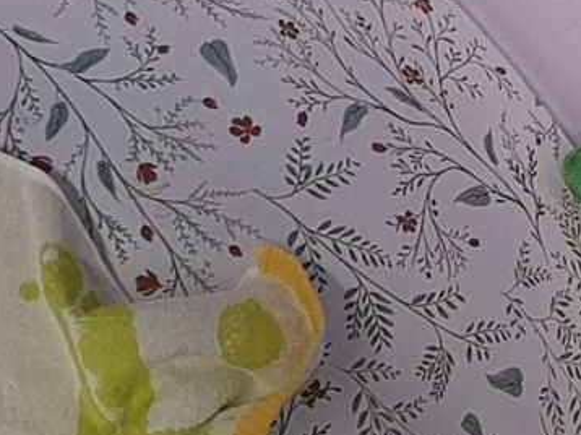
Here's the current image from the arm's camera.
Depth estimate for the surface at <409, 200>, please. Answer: 32.4 centimetres.
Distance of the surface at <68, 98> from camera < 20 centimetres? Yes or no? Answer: No.
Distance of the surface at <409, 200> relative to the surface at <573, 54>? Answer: 20.8 centimetres.
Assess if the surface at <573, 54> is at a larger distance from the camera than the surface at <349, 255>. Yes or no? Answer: Yes.
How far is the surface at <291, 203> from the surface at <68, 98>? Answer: 12.9 centimetres.
